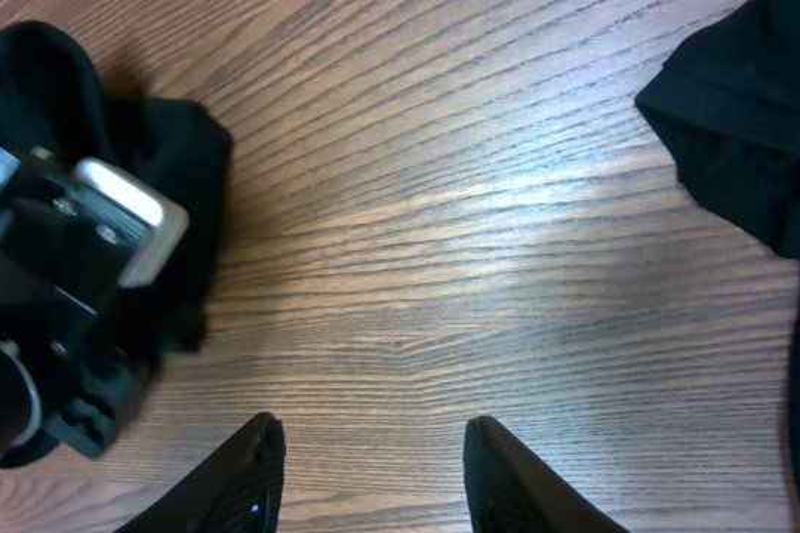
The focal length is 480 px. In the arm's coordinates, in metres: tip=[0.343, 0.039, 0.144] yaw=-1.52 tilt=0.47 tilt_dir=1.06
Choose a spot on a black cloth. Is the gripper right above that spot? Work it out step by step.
Black cloth: at (747, 96)
Where the gripper would land: (498, 284)
Error right in the image: about 0.085 m
Error up in the image: about 0.080 m
Image right, in the arm's axes = (cos(yaw), sin(yaw)) = (cos(-1.52), sin(-1.52)) = (0.051, -0.999)
Image up, in the arm's axes = (-sin(yaw), cos(yaw)) = (0.999, 0.051)
Move = error right * image right + error up * image up = 0.085 * (0.051, -0.999) + 0.080 * (0.999, 0.051) = (0.084, -0.081) m
Goal = tip + move = (0.343, 0.039) + (0.084, -0.081) = (0.427, -0.042) m
Distance to move = sqrt(0.084^2 + (-0.081)^2) = 0.117 m
Lined up (within 0.02 m)? 0.117 >= 0.02, so no
